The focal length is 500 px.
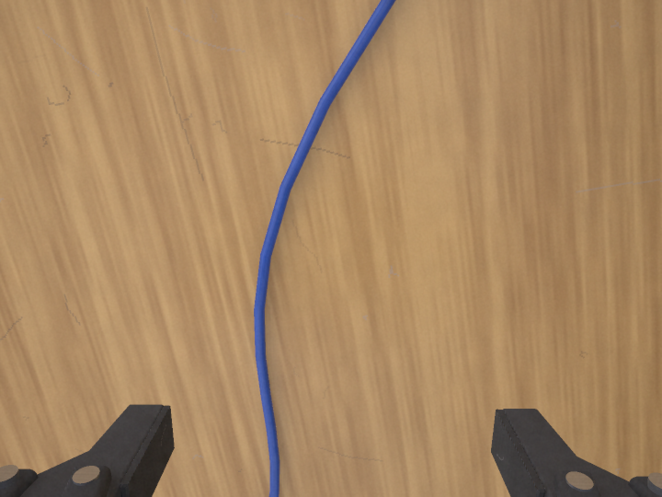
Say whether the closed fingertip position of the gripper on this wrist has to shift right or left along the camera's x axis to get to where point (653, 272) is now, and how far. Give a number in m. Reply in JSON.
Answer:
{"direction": "right", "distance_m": 0.102}

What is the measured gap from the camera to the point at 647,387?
0.561 ft

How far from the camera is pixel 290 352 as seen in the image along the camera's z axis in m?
0.170

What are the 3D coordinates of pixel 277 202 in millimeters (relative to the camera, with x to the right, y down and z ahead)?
(-16, -14, 153)

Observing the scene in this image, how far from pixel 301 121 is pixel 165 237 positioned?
0.185 ft

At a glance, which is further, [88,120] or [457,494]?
[457,494]

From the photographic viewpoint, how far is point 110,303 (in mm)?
166

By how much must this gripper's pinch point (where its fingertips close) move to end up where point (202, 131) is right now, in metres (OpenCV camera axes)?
(-0.039, -0.078, 0.031)

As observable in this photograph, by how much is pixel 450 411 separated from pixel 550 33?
0.123m

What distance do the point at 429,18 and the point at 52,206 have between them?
127 mm

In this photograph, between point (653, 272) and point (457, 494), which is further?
point (457, 494)

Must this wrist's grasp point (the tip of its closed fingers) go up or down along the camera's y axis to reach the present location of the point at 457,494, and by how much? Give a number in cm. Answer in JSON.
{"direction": "down", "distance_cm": 4.7}

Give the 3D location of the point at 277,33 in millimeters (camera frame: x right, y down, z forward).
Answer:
(-15, -61, 144)

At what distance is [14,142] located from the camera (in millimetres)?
153

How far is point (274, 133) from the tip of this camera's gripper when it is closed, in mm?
85

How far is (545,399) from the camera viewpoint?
0.173 m

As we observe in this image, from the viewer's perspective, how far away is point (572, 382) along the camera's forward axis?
17.1cm

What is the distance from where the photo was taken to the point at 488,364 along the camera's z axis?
0.557ft

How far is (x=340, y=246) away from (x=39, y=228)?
0.314 ft

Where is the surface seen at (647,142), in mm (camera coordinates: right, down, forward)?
(94, -32, 150)

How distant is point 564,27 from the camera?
0.467ft

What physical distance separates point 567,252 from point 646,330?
0.039 metres

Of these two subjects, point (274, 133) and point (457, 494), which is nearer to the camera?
point (274, 133)

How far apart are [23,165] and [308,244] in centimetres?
9.1

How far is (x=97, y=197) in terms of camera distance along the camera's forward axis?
15.7 cm
